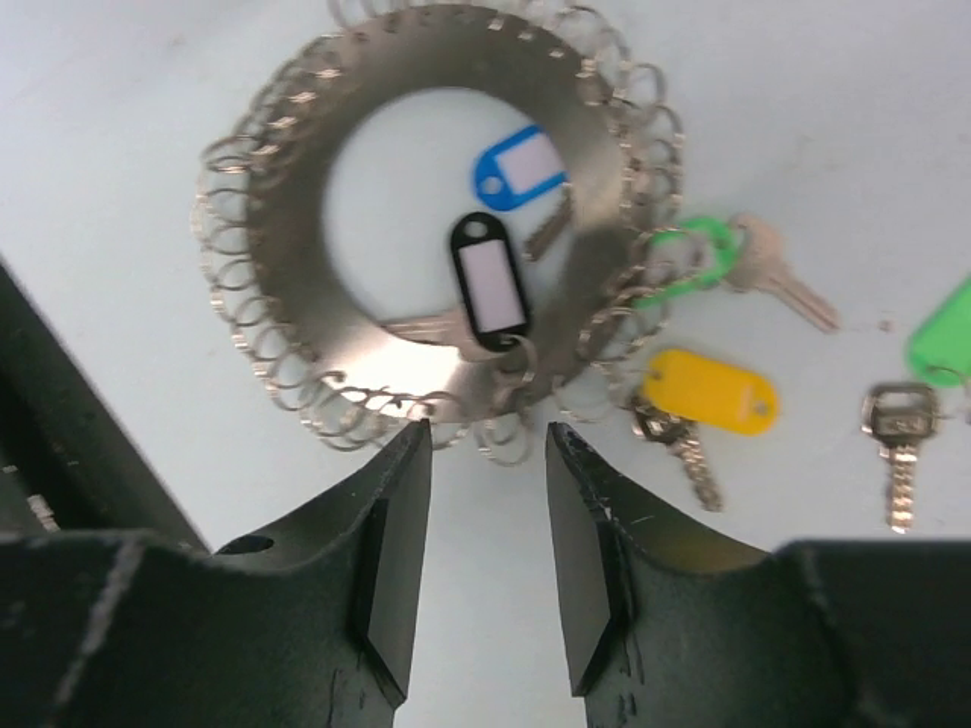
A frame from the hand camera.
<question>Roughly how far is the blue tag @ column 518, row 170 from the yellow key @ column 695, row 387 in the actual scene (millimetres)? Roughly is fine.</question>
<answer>96</answer>
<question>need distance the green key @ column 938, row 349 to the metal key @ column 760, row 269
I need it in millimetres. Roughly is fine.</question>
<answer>68</answer>
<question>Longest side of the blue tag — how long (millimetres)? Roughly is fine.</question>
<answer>31</answer>
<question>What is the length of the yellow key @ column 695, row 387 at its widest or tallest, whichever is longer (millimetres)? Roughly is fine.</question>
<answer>48</answer>
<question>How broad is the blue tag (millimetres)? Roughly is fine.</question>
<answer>22</answer>
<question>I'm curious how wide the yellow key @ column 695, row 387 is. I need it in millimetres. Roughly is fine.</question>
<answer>21</answer>
